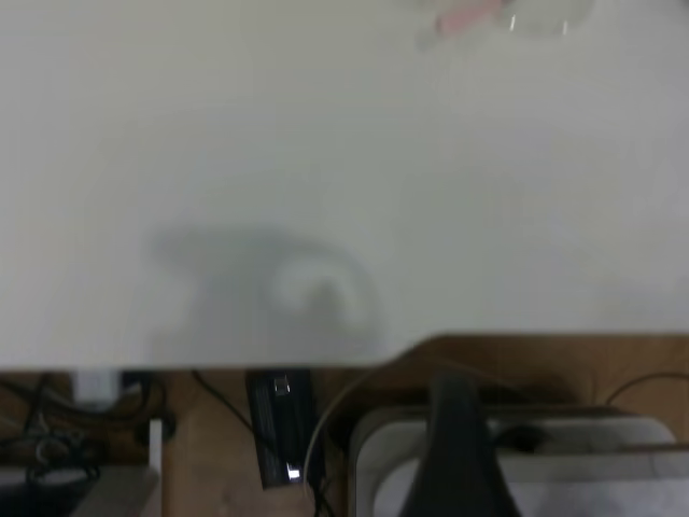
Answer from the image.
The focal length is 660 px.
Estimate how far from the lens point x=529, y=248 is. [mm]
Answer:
In this image, the depth of point x=529, y=248 is roughly 521 millimeters.
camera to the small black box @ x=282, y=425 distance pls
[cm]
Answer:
Along the camera's viewing axis, the small black box @ x=282, y=425 is 128.3 centimeters out.
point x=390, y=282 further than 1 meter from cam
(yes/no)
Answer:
No
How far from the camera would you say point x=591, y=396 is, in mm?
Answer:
Point x=591, y=396 is at a depth of 1426 millimeters.
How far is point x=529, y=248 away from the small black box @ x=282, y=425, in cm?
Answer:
The direct distance between point x=529, y=248 and the small black box @ x=282, y=425 works out to 87.2 centimeters.
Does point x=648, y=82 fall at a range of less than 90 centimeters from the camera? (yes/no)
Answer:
Yes
